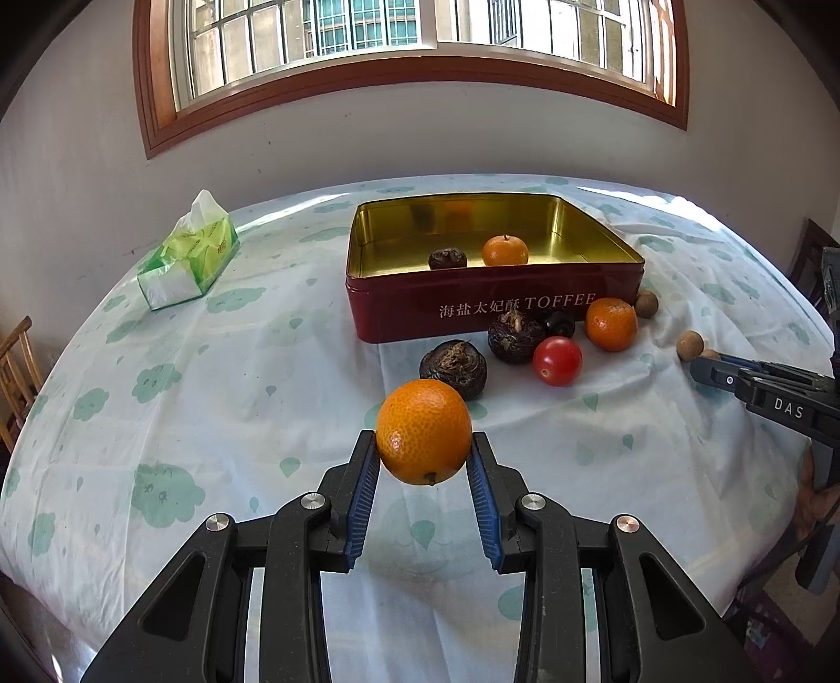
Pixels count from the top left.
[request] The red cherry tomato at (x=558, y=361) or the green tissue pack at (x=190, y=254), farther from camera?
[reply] green tissue pack
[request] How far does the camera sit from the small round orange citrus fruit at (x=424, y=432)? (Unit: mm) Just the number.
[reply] 101
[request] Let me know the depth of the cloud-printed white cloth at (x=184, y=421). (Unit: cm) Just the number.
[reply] 17.8
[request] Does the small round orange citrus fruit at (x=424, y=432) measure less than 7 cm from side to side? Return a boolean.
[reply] True
